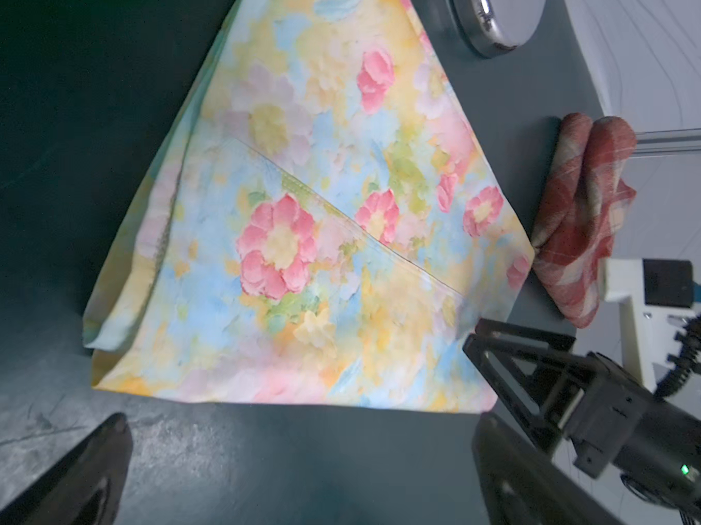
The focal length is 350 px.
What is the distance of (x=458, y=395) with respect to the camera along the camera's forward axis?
333mm

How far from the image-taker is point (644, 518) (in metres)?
0.62

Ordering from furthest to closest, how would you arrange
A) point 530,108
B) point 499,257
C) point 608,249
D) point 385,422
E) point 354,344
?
1. point 608,249
2. point 530,108
3. point 499,257
4. point 385,422
5. point 354,344

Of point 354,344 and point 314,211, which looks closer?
point 314,211

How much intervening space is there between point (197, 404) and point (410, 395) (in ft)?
0.54

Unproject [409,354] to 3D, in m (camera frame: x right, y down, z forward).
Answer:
(0.040, 0.062, 0.266)

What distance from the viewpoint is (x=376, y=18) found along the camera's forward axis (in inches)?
7.80

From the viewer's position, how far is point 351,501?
26.8cm

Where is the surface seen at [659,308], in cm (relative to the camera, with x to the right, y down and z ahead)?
(20.7, 2.8, 27.0)

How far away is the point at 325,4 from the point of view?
0.17 metres

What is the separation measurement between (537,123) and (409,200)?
270 millimetres

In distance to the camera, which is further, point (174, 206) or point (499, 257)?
point (499, 257)

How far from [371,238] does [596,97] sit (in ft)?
1.84

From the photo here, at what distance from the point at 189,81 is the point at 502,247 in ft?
1.01

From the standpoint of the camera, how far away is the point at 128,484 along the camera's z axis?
14.6cm

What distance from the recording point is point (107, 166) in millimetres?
119

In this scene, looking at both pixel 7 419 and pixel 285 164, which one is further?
pixel 285 164

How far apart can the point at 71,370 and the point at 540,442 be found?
0.900 ft

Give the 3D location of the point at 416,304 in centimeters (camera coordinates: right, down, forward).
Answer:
(4.7, 2.9, 27.1)

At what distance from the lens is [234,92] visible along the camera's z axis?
0.14 metres

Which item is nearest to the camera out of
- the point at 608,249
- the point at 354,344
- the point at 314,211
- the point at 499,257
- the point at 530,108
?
the point at 314,211

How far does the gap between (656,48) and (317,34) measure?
0.57m

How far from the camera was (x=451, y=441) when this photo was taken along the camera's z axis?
0.37 metres
